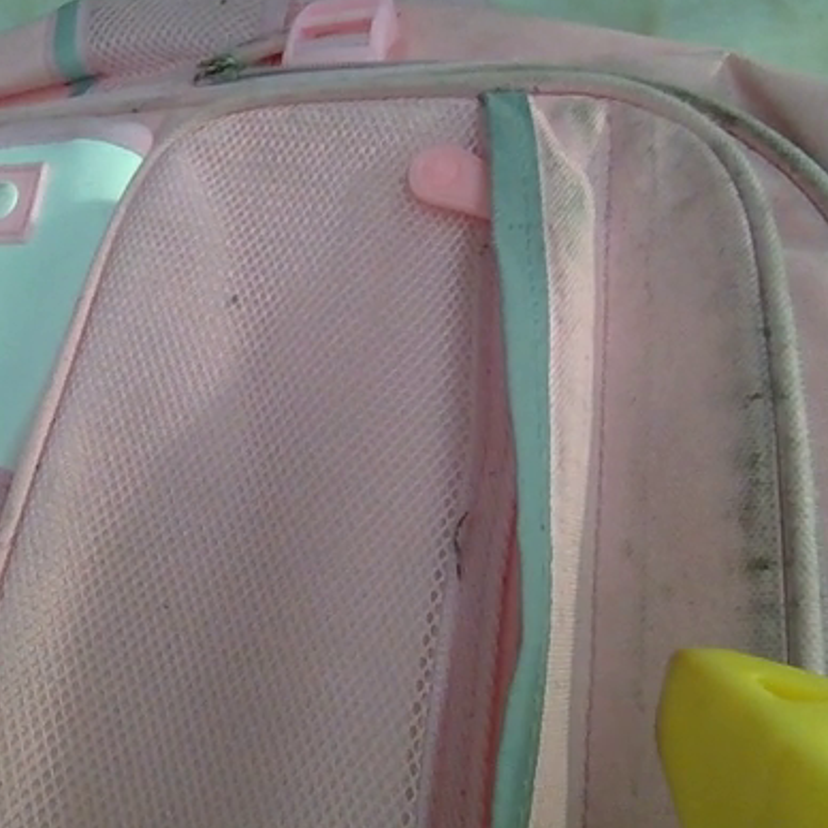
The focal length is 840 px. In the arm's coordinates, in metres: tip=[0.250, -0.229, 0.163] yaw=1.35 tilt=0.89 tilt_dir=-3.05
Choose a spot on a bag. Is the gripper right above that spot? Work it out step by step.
Bag: pixel (344, 374)
Going straight down, the gripper lands at: (432, 699)
Error right in the picture ~ -0.016 m
Error up in the picture ~ 0.062 m
Picture right, in the arm's axes = (cos(yaw), sin(yaw)) = (cos(1.35), sin(1.35)) = (0.219, 0.976)
Picture up, in the arm's axes = (-sin(yaw), cos(yaw)) = (-0.976, 0.219)
Move = error right * picture right + error up * picture up = -0.016 * (0.219, 0.976) + 0.062 * (-0.976, 0.219) = (-0.064, -0.002) m
New position = tip + move = (0.250, -0.229) + (-0.064, -0.002) = (0.186, -0.231) m
Distance to move = sqrt((-0.064)**2 + (-0.002)**2) = 0.064 m
Lined up (within 0.02 m)? 0.064 >= 0.02, so no
